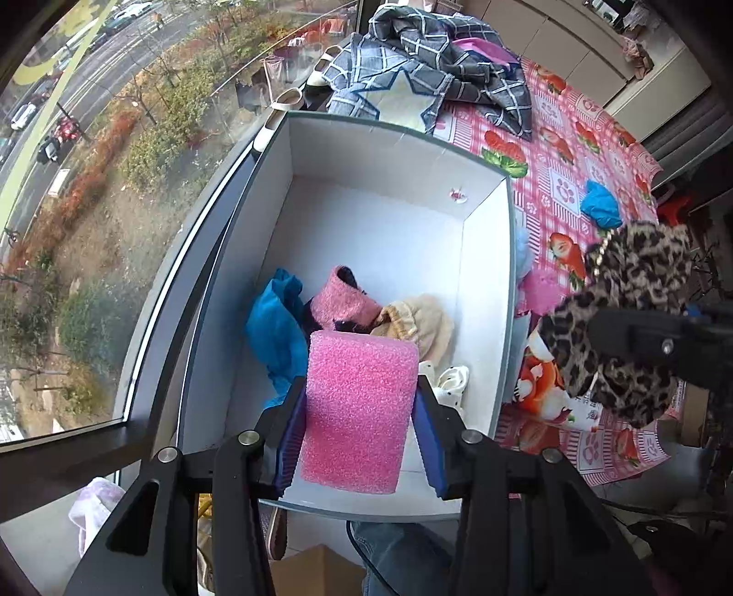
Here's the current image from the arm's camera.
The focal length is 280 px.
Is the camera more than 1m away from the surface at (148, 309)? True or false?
false
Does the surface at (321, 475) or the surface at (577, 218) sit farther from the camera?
the surface at (577, 218)
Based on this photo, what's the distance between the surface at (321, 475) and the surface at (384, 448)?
0.030m
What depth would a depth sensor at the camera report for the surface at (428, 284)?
0.274m
